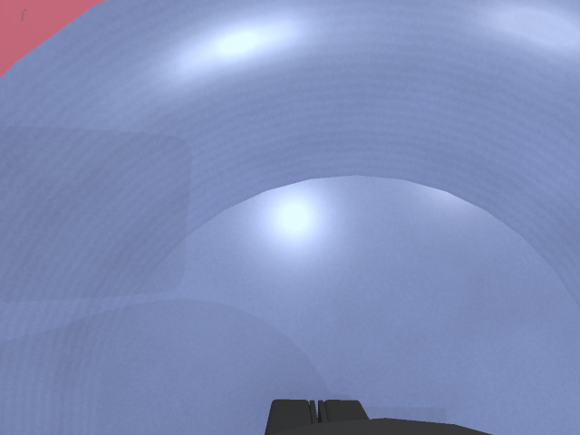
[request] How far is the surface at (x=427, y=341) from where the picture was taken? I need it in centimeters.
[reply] That's 10.3 cm.
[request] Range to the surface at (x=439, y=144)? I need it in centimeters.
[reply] 9.6 cm or so.
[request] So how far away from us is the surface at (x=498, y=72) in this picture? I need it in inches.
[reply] Roughly 3.5 in.
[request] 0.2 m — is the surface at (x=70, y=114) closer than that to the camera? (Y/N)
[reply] Y
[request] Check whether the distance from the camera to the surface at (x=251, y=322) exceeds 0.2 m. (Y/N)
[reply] N
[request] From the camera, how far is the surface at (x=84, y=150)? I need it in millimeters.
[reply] Looks like 89 mm.
